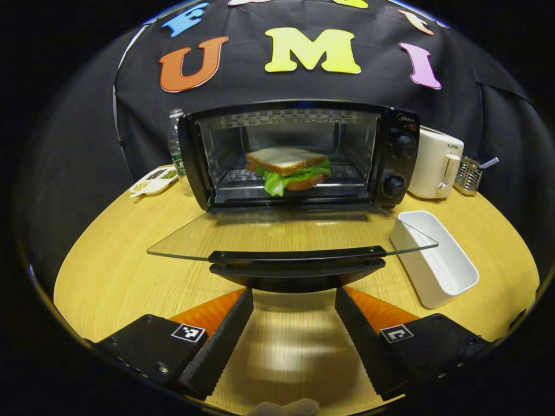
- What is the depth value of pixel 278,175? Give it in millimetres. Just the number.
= 246
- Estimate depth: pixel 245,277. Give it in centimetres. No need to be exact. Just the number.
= 12
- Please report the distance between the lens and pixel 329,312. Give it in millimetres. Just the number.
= 154
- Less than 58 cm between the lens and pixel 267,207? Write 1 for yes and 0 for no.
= 1
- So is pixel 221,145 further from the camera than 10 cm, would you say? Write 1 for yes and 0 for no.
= 1
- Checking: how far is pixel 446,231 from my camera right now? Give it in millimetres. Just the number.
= 153
